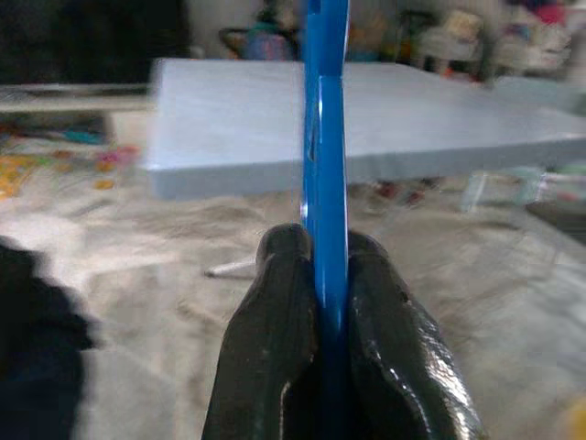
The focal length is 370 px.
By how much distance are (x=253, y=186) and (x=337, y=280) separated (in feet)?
1.28

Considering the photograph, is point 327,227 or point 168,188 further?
point 168,188

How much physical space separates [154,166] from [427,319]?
400mm

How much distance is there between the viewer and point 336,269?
70 mm

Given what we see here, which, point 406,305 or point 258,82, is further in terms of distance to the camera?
point 258,82

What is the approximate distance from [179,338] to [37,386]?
75.5cm

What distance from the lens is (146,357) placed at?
98.8 cm

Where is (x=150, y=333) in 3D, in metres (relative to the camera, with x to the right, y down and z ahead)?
(-0.418, 0.330, 1.059)

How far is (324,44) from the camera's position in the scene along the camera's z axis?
0.279ft

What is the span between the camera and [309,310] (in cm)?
6.4

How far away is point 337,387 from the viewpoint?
0.211 ft

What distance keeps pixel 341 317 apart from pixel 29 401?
1.213 feet

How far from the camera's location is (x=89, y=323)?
431 millimetres

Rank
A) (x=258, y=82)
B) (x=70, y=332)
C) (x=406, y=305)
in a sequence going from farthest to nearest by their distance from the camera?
(x=258, y=82) > (x=70, y=332) > (x=406, y=305)

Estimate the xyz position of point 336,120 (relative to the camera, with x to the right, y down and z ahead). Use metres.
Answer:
(0.009, -0.022, 0.085)

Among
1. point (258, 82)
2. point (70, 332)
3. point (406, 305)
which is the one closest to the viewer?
point (406, 305)

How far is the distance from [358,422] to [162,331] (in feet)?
3.68

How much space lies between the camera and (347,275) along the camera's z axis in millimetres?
71

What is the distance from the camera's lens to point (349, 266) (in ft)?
0.25

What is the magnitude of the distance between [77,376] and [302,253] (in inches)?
16.13

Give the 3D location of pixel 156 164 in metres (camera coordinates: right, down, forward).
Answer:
(-0.158, -0.059, 0.417)

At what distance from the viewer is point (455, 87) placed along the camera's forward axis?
0.87m

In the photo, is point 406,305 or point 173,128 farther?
point 173,128
